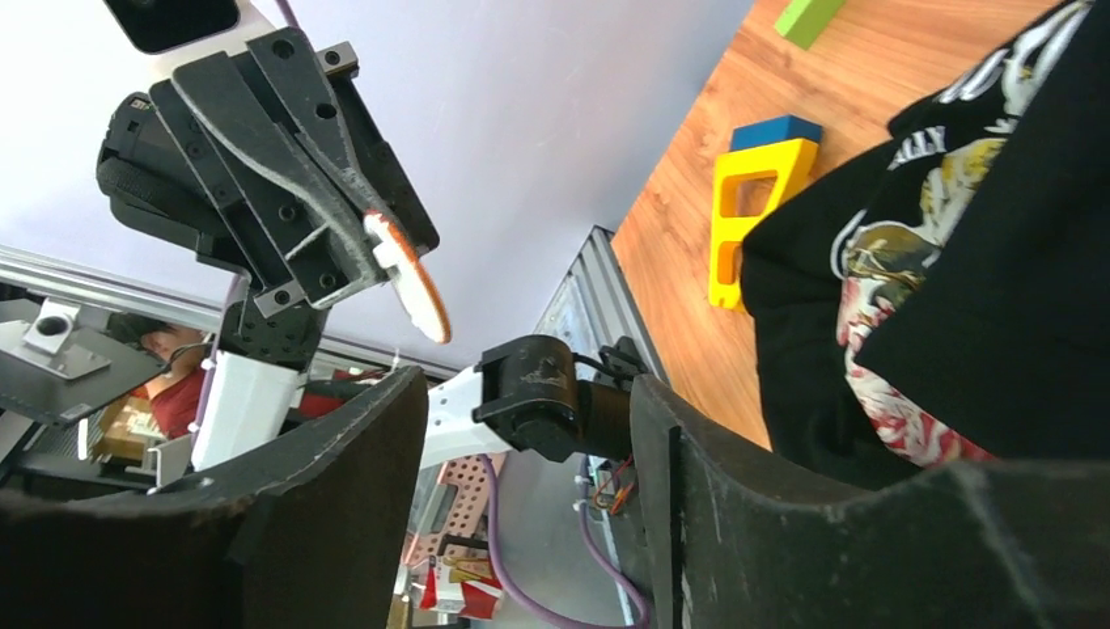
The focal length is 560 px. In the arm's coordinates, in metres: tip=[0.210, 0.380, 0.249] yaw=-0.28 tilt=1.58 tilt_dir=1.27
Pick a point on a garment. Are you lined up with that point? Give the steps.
Garment: pixel (977, 219)
Spot straight below the gripper: (1032, 530)
Offset right in the picture ≈ 0.072 m (measured in the arm's xy plane; from this camera angle, the point appears left of the landing spot)
Offset up in the picture ≈ 0.065 m
Picture right, in the arm's axes = (cos(yaw), sin(yaw)) = (cos(-0.28), sin(-0.28)) = (0.961, -0.276)
Picture up, in the arm's axes = (-sin(yaw), cos(yaw)) = (0.276, 0.961)
Move = offset right * picture right + offset up * picture up = 0.072 * (0.961, -0.276) + 0.065 * (0.276, 0.961) = (0.087, 0.043) m
Target = tip + move = (0.210, 0.380) + (0.087, 0.043) = (0.297, 0.423) m
Length of the move = sqrt(0.087^2 + 0.043^2) = 0.097 m
Lined up (within 0.02 m)? 0.097 >= 0.02, so no
